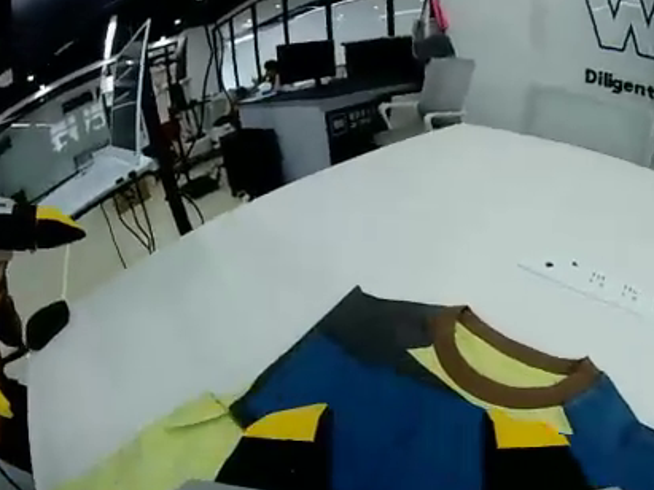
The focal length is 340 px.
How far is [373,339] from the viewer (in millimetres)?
275

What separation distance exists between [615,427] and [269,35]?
5.749m

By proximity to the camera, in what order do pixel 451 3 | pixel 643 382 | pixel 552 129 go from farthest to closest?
pixel 451 3
pixel 552 129
pixel 643 382

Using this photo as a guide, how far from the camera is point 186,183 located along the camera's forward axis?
332.4 cm

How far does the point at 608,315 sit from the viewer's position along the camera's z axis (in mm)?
231

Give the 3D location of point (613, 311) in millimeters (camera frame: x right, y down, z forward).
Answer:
(274, 64, 234)

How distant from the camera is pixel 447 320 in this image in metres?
0.275

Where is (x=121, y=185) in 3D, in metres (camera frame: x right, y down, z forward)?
(-0.350, -0.100, 0.481)

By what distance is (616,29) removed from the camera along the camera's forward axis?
1.246m

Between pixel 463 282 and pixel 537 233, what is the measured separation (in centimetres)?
15.0

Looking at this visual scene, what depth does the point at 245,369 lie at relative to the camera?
27.4cm

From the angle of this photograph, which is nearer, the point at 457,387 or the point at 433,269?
the point at 457,387

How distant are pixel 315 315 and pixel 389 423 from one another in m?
0.136

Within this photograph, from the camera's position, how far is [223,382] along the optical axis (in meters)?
0.265

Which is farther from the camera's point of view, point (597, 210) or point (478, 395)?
point (597, 210)

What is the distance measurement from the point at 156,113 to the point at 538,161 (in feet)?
2.701

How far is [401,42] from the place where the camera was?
2790mm

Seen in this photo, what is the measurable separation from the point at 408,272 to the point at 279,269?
15.2cm

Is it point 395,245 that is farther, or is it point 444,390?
point 395,245

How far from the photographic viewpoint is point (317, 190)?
59.0 cm

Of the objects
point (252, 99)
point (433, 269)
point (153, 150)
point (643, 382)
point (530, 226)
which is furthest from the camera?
point (252, 99)

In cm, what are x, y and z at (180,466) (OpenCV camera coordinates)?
(-12.1, 16.0, 19.5)

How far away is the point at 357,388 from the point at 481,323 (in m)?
0.123
